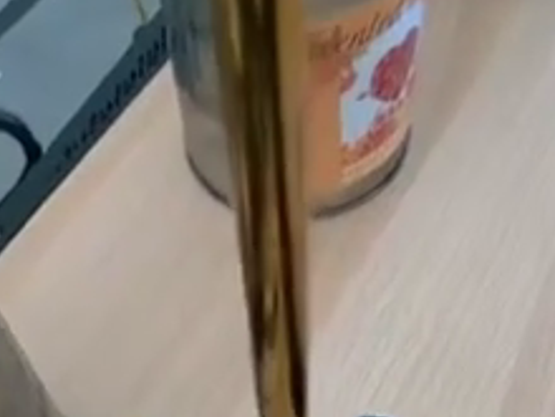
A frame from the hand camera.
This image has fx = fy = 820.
1. Which is the far one, point 192,49 or point 379,175?
point 379,175
2. the depth at point 409,61?
around 0.244 m
3. How far into the scene is point 127,274, counting from the camera?
around 0.254 m
